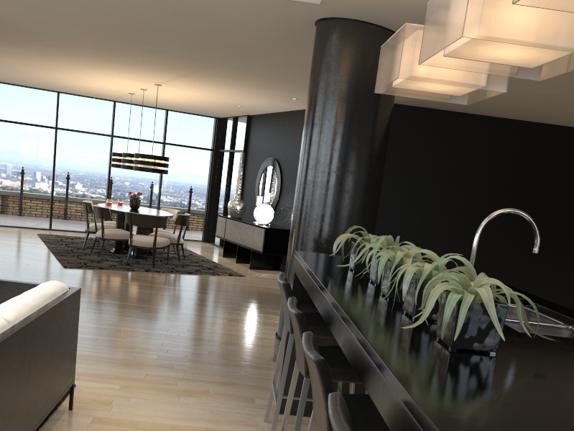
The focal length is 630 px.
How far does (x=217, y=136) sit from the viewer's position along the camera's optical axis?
14144 mm

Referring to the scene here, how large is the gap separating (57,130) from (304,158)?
911 centimetres

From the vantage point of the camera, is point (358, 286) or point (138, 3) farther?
point (138, 3)

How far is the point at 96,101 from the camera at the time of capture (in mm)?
13101

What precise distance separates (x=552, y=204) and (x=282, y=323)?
5.60 metres

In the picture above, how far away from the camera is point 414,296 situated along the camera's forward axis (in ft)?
7.19

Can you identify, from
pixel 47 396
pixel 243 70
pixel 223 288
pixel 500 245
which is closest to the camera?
pixel 47 396

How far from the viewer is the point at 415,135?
8986mm

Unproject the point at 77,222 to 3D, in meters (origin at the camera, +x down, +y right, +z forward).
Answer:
(0.15, -4.35, 13.12)

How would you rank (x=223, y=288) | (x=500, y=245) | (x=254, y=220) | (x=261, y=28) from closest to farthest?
(x=261, y=28) → (x=223, y=288) → (x=500, y=245) → (x=254, y=220)

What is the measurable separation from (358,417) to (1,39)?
7.17 meters

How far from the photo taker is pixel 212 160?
1421cm

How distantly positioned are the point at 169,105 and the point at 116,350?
852 centimetres

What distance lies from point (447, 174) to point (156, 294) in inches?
171

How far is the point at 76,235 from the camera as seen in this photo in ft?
41.1

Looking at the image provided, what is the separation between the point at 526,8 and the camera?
232 cm

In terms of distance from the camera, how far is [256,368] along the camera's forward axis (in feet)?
16.4

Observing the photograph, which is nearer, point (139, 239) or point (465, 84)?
point (465, 84)

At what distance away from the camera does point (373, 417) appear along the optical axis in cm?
210

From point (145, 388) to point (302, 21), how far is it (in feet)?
10.0

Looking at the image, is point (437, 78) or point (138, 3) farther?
point (138, 3)

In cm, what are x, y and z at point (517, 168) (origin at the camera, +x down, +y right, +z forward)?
(-63, 321, 912)

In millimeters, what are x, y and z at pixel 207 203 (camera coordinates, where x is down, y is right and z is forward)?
(-248, -1779, 14239)
